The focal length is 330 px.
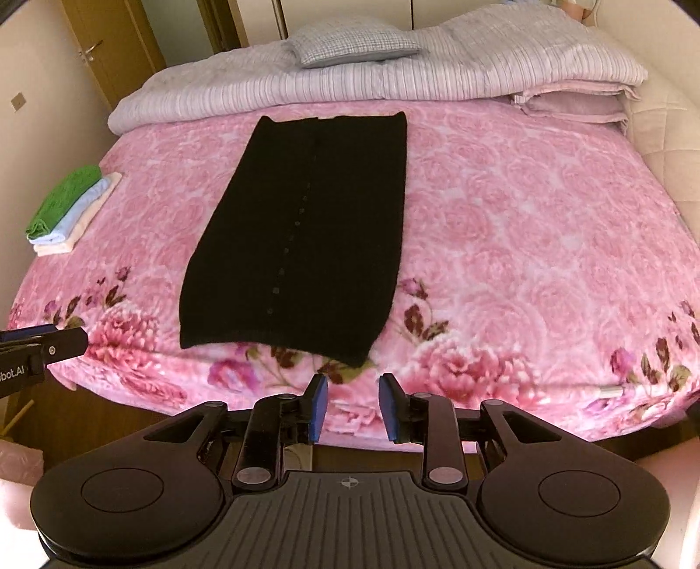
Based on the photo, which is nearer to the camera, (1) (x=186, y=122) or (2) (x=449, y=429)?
(2) (x=449, y=429)

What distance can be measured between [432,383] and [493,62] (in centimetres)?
90.2

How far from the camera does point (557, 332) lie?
0.45 m

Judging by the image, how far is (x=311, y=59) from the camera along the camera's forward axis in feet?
2.61

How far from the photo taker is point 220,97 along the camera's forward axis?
2.848 ft

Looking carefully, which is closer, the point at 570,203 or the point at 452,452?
the point at 452,452

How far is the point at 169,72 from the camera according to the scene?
108.5 centimetres

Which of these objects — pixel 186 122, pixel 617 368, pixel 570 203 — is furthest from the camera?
pixel 186 122

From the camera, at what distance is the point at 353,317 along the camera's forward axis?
49.1 centimetres

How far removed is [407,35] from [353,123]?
0.46 metres

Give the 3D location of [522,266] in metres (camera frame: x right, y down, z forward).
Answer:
(0.307, -0.068, 0.520)

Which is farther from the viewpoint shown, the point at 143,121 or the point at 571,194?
the point at 143,121

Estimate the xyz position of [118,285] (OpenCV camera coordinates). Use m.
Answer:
(-0.520, -0.044, 0.600)

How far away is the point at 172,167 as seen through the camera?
2.716 feet

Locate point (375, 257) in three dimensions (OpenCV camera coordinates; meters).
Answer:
(0.043, -0.079, 0.545)

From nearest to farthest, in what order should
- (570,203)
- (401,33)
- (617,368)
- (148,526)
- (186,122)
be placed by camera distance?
1. (148,526)
2. (617,368)
3. (570,203)
4. (401,33)
5. (186,122)

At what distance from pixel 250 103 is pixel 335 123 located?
33.2 cm

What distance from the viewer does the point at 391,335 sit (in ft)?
1.58

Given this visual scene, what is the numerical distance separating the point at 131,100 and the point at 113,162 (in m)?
0.30

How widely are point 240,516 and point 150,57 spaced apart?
9.728ft

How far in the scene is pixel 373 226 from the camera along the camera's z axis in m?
0.58

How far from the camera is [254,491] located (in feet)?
0.18

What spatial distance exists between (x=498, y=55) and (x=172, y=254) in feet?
3.40
